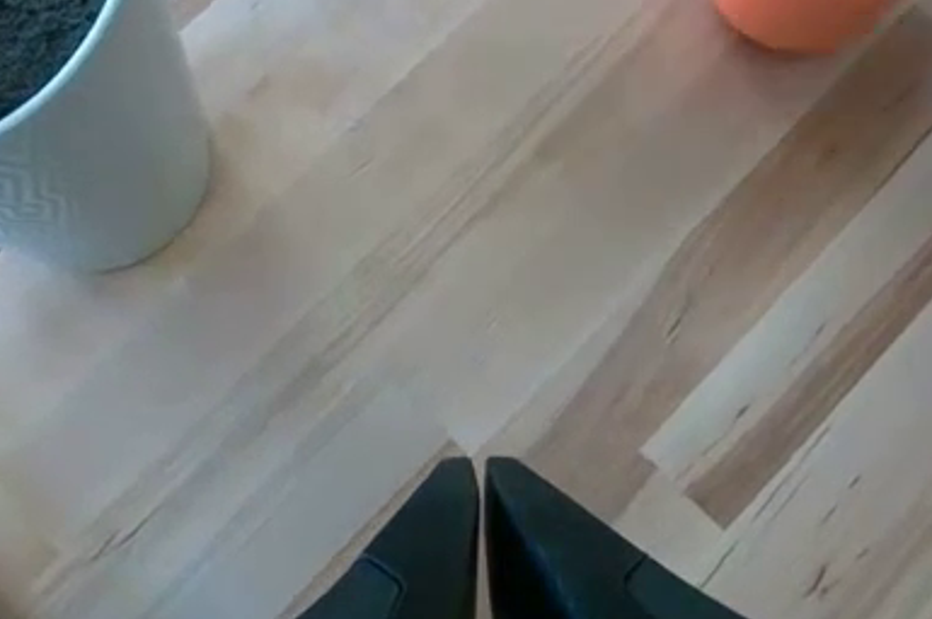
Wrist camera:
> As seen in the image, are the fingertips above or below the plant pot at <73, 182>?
Below.
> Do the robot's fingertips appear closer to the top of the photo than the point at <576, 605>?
Yes.
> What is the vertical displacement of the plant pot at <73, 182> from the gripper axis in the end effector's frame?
Up 2.6 centimetres.
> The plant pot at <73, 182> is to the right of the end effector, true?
No.
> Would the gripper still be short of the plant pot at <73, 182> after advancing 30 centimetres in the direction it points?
No.
